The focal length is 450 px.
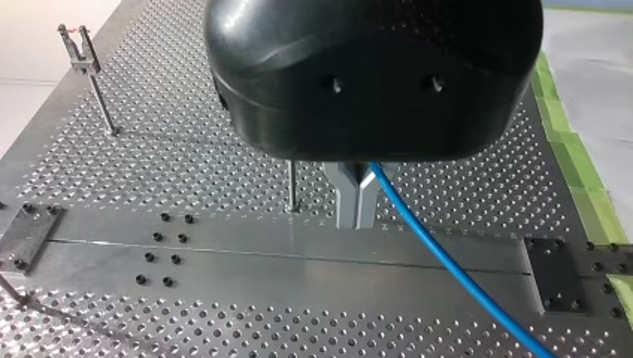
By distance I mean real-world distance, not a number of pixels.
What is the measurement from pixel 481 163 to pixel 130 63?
0.612 meters

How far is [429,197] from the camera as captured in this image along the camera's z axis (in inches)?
23.91

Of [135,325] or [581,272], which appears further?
[581,272]

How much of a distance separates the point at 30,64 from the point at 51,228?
155.3 centimetres

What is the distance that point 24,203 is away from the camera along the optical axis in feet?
1.889

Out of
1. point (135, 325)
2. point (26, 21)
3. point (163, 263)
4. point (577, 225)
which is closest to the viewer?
point (135, 325)

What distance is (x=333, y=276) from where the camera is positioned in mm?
524

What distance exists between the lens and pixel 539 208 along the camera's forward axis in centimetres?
60.1

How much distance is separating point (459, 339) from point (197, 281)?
29.2cm

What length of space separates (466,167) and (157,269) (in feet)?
1.422

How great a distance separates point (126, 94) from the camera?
2.427 ft

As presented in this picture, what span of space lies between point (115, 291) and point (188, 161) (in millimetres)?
211

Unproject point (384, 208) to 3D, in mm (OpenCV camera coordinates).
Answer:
(82, 20, 594)

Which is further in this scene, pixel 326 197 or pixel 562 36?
pixel 562 36

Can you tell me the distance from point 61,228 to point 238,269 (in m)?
0.227

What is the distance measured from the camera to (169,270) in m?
0.523

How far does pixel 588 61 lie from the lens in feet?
2.770

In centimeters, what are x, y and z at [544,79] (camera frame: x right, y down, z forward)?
(39.1, -19.9, 80.0)

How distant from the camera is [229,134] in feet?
2.244

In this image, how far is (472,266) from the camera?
1.768 ft

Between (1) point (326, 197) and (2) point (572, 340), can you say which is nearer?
(2) point (572, 340)

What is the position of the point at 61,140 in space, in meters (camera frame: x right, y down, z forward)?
(-0.377, -0.076, 0.662)

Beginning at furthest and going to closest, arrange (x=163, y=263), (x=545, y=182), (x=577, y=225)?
(x=545, y=182), (x=577, y=225), (x=163, y=263)
